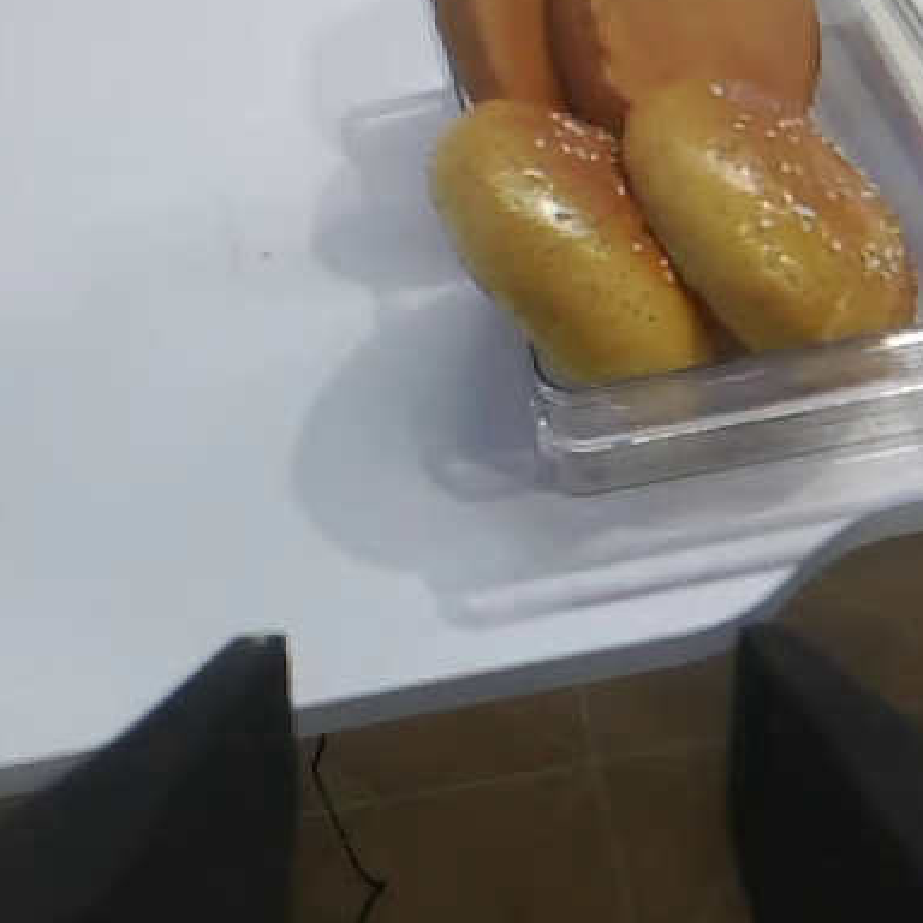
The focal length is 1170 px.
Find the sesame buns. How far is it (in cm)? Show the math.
Position in the image: (676, 205)
Endpoints: (679, 82), (850, 338)
Span in the image = sqrt((850 - 679)^2 + (338 - 82)^2) = 308 px
Physical span ≈ 7.5 cm
Depth = focal length * physical span / span in the image = 1170 * 7.5 / 308 = 28.5 cm
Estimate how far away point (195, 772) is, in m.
0.089
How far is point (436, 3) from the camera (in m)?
0.324
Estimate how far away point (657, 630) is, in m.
0.291
